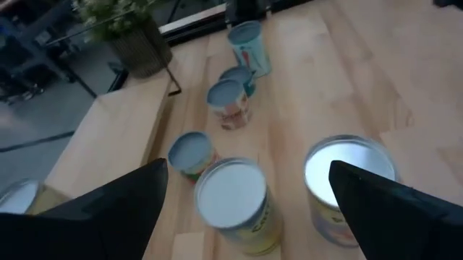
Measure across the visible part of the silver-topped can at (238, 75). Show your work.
True span ~ 6.1 cm
Edge pixels: (228, 69), (255, 86)
Span in the image = sqrt((255 - 228)**2 + (86 - 69)**2) = 32 px
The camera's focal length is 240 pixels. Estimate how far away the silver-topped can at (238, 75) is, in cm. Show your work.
Distance = focal length * true span / span in the image = 240 * 6.1 / 32 = 45.8 cm
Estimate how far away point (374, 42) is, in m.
0.413
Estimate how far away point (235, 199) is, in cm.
20.5
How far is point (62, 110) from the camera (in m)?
2.490
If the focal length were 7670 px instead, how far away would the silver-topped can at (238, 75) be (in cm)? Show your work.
Distance = focal length * true span / span in the image = 7670 * 6.1 / 32 = 1462.1 cm
